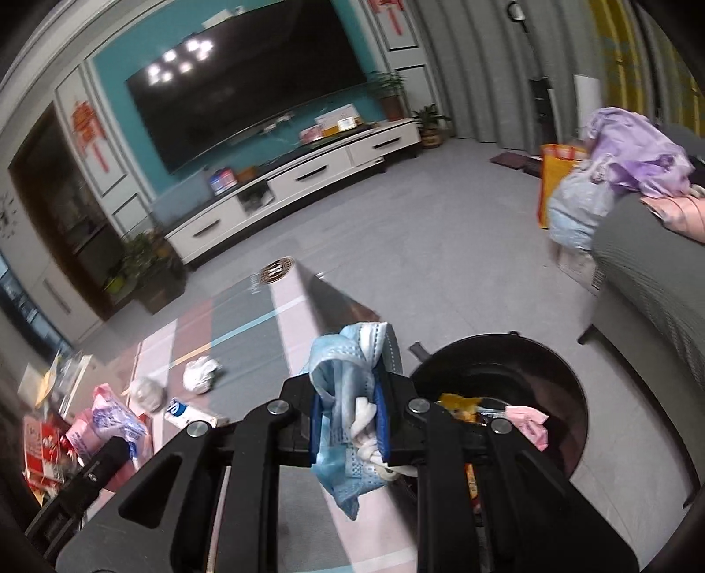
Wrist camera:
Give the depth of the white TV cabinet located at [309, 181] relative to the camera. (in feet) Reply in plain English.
The camera is separated from the white TV cabinet located at [309, 181] by 5.9 ft.
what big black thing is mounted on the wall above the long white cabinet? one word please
tv
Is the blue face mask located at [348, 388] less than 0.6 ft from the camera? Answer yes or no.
yes
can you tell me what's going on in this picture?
a gripper is holding a crumpled blue face mask beside a trash bin and a cloth-covered table in a living room with a big tv.
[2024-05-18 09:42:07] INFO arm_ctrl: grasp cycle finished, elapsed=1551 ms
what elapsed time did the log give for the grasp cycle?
1551 ms
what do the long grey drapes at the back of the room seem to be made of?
they look like they're made of fabric.
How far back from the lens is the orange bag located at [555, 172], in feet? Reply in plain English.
From the lens, the orange bag located at [555, 172] is about 2.4 ft away.
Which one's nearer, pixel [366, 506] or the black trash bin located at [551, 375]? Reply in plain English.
Of the black trash bin located at [551, 375] and pixel [366, 506], the one nearer the lens is pixel [366, 506].
